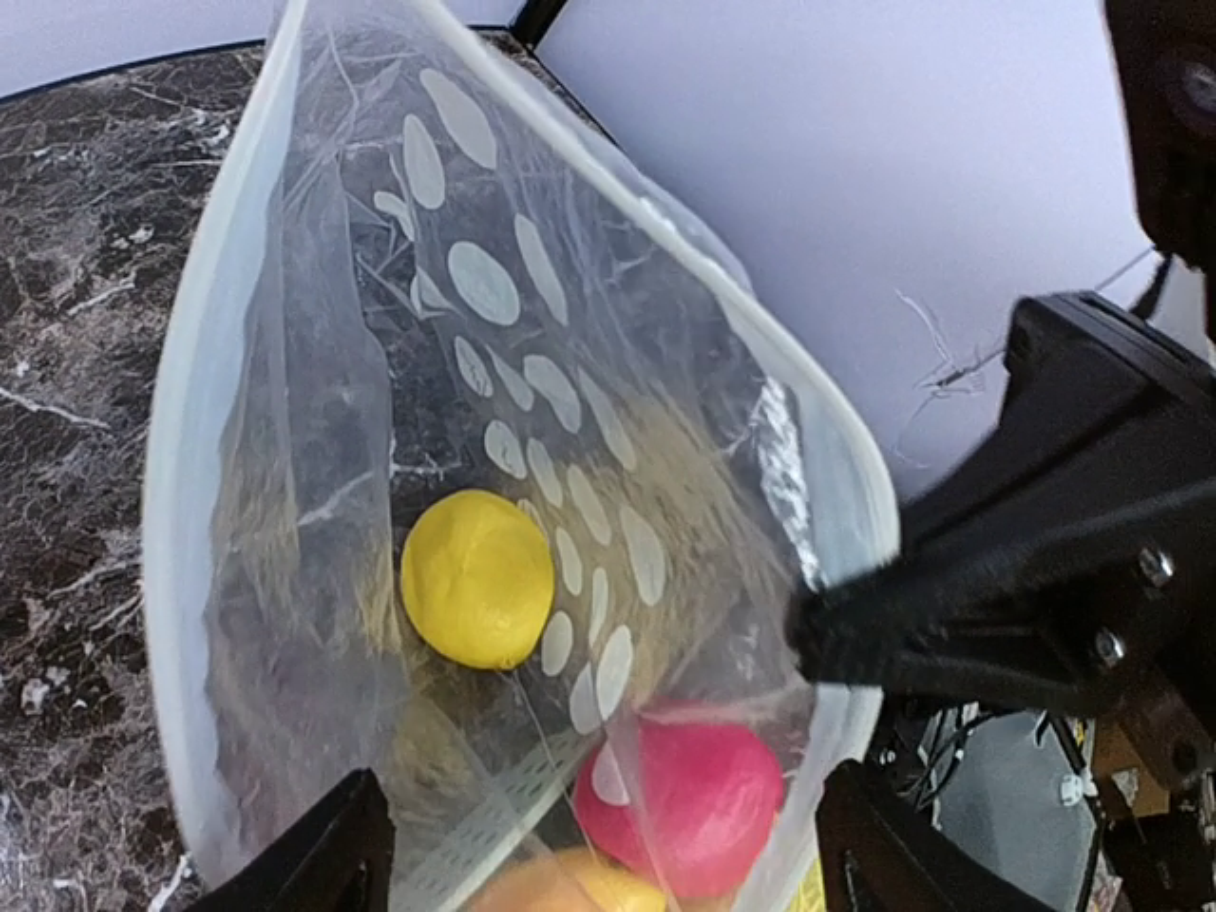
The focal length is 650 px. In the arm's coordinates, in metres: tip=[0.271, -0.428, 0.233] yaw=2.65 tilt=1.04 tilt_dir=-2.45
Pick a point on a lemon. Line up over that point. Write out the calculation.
Lemon: at (479, 574)
Where the gripper would land: (340, 783)
Gap right in the image ≈ 0.040 m
Gap up in the image ≈ 0.093 m
Image right, in the arm's axes = (cos(yaw), sin(yaw)) = (cos(2.65), sin(2.65)) = (-0.882, 0.472)
Image up, in the arm's axes = (-sin(yaw), cos(yaw)) = (-0.472, -0.882)
Move = gap right * image right + gap up * image up = 0.040 * (-0.882, 0.472) + 0.093 * (-0.472, -0.882) = (-0.079, -0.063) m
Target = tip + move = (0.271, -0.428) + (-0.079, -0.063) = (0.192, -0.491) m
Distance to move = sqrt((-0.079)^2 + (-0.063)^2) = 0.101 m
Lined up before moving (within 0.02 m)? 0.101 >= 0.02, so no
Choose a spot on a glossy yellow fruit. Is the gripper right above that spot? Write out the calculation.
Glossy yellow fruit: at (563, 882)
Where the gripper would land: (340, 783)
Gap right in the image ≈ 0.060 m
Gap up in the image ≈ -0.032 m
Image right, in the arm's axes = (cos(yaw), sin(yaw)) = (cos(2.65), sin(2.65)) = (-0.882, 0.472)
Image up, in the arm's axes = (-sin(yaw), cos(yaw)) = (-0.472, -0.882)
Move = gap right * image right + gap up * image up = 0.060 * (-0.882, 0.472) + (-0.032) * (-0.472, -0.882) = (-0.038, 0.057) m
Target = tip + move = (0.271, -0.428) + (-0.038, 0.057) = (0.233, -0.371) m
Distance to move = sqrt((-0.038)^2 + 0.057^2) = 0.069 m
Lined up (within 0.02 m)? 0.069 >= 0.02, so no
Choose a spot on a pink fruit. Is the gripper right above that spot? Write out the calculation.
Pink fruit: at (711, 783)
Where the gripper would land: (340, 783)
Gap right in the image ≈ 0.095 m
Gap up in the image ≈ 0.003 m
Image right, in the arm's axes = (cos(yaw), sin(yaw)) = (cos(2.65), sin(2.65)) = (-0.882, 0.472)
Image up, in the arm's axes = (-sin(yaw), cos(yaw)) = (-0.472, -0.882)
Move = gap right * image right + gap up * image up = 0.095 * (-0.882, 0.472) + 0.003 * (-0.472, -0.882) = (-0.085, 0.042) m
Target = tip + move = (0.271, -0.428) + (-0.085, 0.042) = (0.186, -0.386) m
Distance to move = sqrt((-0.085)^2 + 0.042^2) = 0.095 m
Lined up (within 0.02 m)? 0.095 >= 0.02, so no
